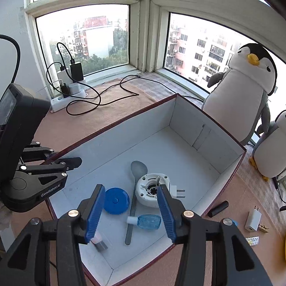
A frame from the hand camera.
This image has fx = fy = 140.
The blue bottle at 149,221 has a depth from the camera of 188 millimetres.
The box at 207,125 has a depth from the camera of 261 millimetres.
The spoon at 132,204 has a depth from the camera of 227 millimetres.
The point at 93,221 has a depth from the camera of 68 millimetres.
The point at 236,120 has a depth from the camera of 296 millimetres.
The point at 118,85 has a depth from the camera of 479 millimetres.
